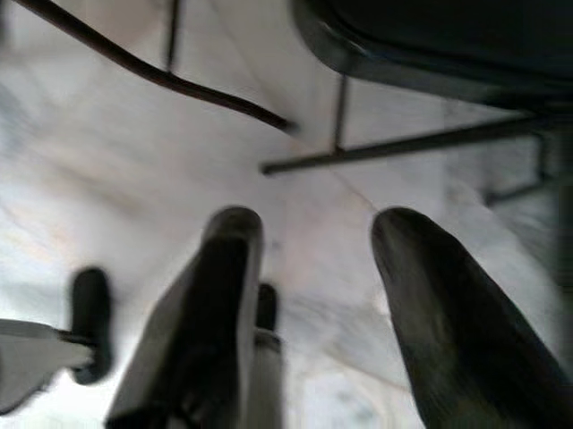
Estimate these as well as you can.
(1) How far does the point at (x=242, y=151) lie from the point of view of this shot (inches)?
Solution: 26.3 in, roughly.
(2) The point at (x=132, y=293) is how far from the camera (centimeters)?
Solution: Roughly 64.5 cm from the viewpoint.
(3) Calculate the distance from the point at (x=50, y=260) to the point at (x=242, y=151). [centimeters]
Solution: That's roughly 39.4 cm.
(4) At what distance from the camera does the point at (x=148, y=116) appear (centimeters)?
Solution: Approximately 66.3 cm.
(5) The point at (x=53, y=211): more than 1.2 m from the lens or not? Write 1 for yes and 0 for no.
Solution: 0
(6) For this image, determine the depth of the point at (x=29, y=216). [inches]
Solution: 25.4 in, roughly.
